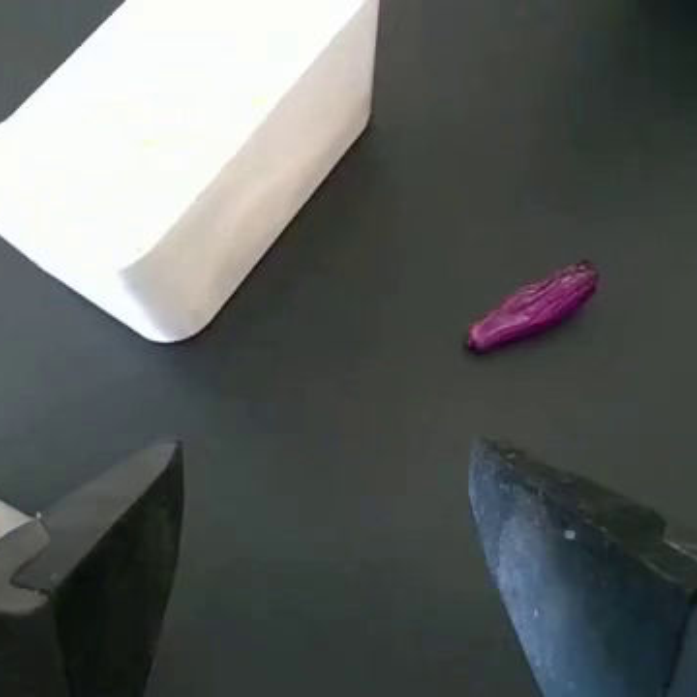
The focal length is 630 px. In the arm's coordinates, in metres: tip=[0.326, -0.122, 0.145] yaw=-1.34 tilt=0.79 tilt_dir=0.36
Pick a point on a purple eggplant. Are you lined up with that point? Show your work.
Purple eggplant: pixel (548, 301)
Where the gripper would land if lowered vertically: (352, 566)
Error right in the image: about 0.089 m
Error up in the image: about 0.103 m
Image right, in the arm's axes = (cos(yaw), sin(yaw)) = (cos(-1.34), sin(-1.34)) = (0.229, -0.973)
Image up, in the arm's axes = (-sin(yaw), cos(yaw)) = (0.973, 0.229)
Move = error right * image right + error up * image up = 0.089 * (0.229, -0.973) + 0.103 * (0.973, 0.229) = (0.121, -0.063) m
Target = tip + move = (0.326, -0.122) + (0.121, -0.063) = (0.447, -0.185) m
Distance to move = sqrt(0.121^2 + (-0.063)^2) = 0.136 m
Lined up (within 0.02 m)? 0.136 >= 0.02, so no
